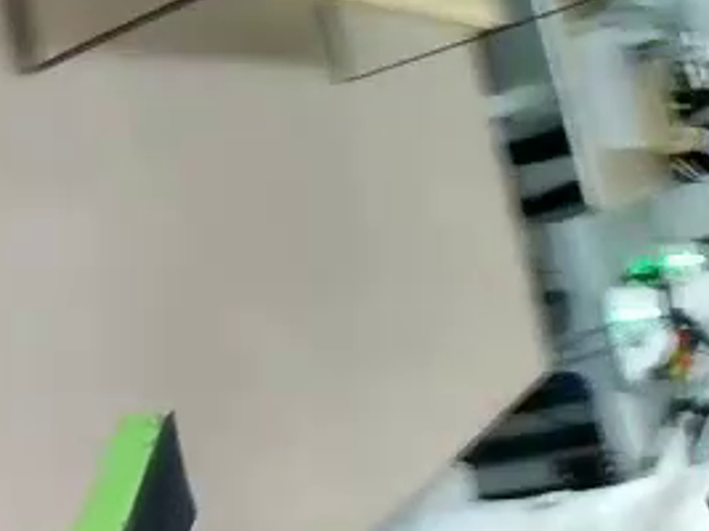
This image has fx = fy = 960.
Am I right that the point at [317, 415] is closer to the camera than the point at [609, 163], or not? (Y/N) Y.
how far is the point at [351, 269] from the point at [211, 380] in real life
I need it in millimetres. Number only. 227
Guess how far the point at [447, 282] is from the lens. I need it in millimetres. Number only. 1015
